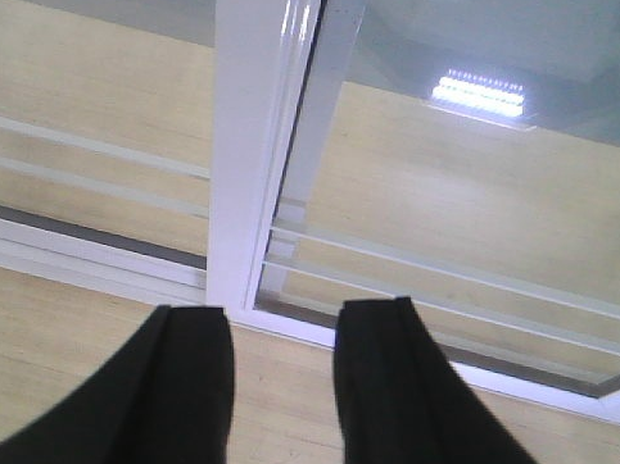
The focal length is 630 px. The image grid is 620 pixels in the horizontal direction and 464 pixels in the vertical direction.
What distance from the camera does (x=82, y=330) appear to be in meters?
1.037

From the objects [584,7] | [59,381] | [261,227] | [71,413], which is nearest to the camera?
[71,413]

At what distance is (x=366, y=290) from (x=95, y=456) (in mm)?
830

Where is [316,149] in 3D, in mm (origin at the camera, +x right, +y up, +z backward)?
(7, 82, -627)

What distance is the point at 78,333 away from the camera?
1033mm

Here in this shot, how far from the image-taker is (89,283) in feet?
3.472

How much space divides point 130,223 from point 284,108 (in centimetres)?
49.9

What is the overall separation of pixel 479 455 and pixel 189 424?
0.129 feet

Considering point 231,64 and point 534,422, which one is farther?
point 534,422

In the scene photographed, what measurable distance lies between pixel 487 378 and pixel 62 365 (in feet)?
2.204

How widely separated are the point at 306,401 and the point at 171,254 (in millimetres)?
319

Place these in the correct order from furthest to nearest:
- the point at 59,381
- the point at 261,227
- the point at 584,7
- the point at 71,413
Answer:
the point at 59,381, the point at 261,227, the point at 584,7, the point at 71,413

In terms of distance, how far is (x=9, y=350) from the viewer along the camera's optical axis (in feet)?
3.297

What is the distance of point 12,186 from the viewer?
96.1 centimetres

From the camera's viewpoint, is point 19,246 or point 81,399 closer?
point 81,399

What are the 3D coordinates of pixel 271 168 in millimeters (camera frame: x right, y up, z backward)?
(-39, 65, -643)

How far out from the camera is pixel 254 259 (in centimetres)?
86.2

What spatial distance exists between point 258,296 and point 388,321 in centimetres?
90.9

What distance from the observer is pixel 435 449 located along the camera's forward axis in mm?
85

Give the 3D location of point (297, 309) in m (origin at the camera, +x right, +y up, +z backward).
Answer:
(-0.020, -0.124, -1.027)

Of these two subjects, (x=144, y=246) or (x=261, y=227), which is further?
(x=144, y=246)

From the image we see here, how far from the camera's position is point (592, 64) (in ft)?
1.527

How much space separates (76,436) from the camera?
0.083 meters
